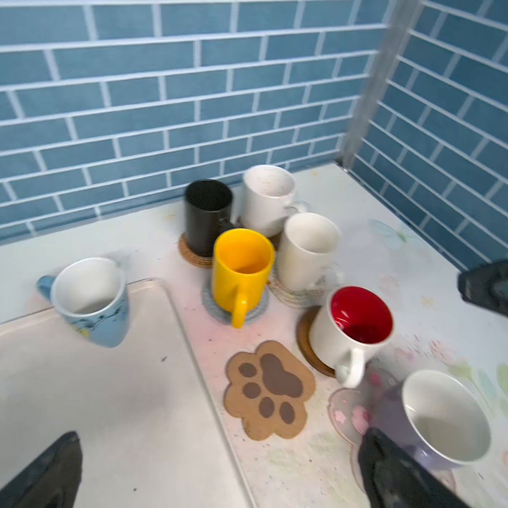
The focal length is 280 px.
How far does the hand have to reach forward to get level with the red-lined mug at (x=352, y=348)? Give it in metres.
Answer:
0.205 meters
What's the remaining forward stroke to the black cup at (x=208, y=196)? Give it in metres.
Answer:
0.446 meters
How far is the bare paw coaster at (x=270, y=388) from where the picture was taken? Give it in metres.
Answer:
0.382 meters
Does the end effector need a leftward or rightward shift to align with the purple mug at (x=429, y=413)?
Answer:
right
sideways move needed to align with the black cup at (x=208, y=196)? Give it in metres.
Answer:
left by 0.013 meters
